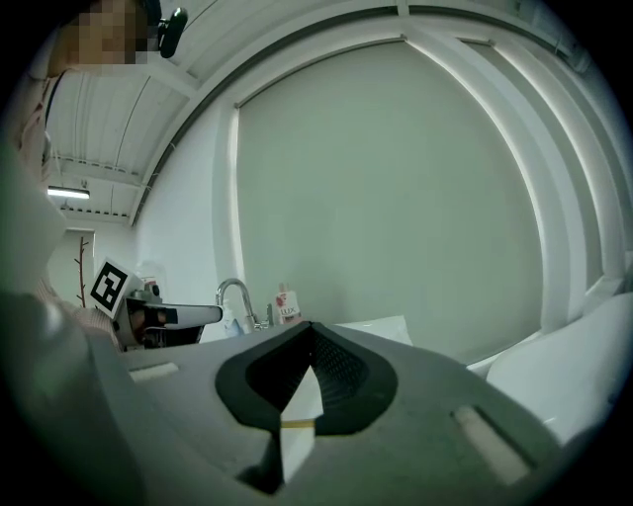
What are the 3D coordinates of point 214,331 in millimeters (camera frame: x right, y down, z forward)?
(-505, 392, 599)

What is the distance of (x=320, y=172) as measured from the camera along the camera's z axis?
0.614 metres

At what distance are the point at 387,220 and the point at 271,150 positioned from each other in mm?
723

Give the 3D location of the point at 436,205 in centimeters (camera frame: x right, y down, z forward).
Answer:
(43.5, -17.1, 44.3)

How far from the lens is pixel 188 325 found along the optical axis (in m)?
0.150

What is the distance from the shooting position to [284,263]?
67.7 cm

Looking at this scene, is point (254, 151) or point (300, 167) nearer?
point (300, 167)

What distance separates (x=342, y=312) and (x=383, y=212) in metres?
0.419

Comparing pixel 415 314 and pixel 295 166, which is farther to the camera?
pixel 295 166

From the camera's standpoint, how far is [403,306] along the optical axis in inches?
19.15

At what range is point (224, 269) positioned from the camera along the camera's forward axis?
2.309 feet

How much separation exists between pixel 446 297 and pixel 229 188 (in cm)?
122.8

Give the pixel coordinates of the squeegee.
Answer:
(298, 424)

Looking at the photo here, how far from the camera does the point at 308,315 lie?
629 millimetres

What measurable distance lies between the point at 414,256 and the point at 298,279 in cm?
47.7

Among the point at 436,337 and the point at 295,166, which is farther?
the point at 295,166

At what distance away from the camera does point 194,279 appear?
28.55 inches

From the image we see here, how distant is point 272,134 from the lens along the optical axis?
28.85 inches
